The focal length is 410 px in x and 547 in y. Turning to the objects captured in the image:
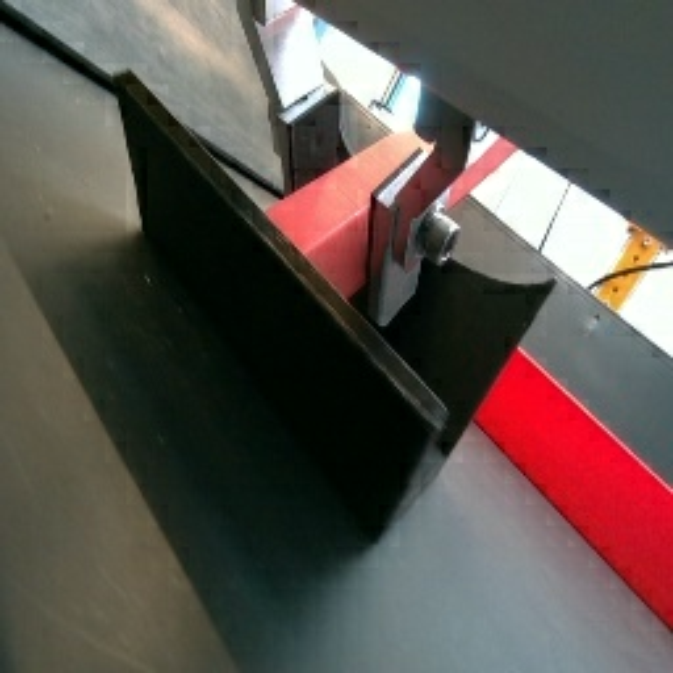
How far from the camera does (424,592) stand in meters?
0.107

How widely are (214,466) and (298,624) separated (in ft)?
0.100

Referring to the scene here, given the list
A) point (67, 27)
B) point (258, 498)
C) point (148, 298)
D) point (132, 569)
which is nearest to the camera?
point (132, 569)

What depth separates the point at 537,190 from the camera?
2.132 m

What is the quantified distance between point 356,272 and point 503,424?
0.204 metres

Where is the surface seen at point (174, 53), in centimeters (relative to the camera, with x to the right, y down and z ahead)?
(-12.8, -17.6, 33.8)

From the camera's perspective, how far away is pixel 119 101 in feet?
0.402

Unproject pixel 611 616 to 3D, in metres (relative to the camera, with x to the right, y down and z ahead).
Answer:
(0.132, 0.098, 0.190)

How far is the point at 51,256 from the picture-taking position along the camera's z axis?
10.5 centimetres

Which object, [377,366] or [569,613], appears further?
[569,613]

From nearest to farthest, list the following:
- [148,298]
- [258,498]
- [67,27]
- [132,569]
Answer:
1. [132,569]
2. [258,498]
3. [148,298]
4. [67,27]

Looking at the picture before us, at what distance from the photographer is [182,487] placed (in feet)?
0.261

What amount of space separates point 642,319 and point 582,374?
2.039 metres

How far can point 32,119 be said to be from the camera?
16.1 cm

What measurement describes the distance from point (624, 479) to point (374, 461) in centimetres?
24.2

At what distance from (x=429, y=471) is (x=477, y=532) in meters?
0.029

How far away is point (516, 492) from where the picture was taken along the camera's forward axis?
0.235 meters

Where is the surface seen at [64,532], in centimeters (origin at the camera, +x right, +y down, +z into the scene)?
(-3.9, 2.1, 5.9)

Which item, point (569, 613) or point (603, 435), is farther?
point (603, 435)

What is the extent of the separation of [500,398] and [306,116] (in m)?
0.224

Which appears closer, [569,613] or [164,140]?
[164,140]

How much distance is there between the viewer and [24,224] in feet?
0.351

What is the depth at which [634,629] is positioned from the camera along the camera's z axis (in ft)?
0.651
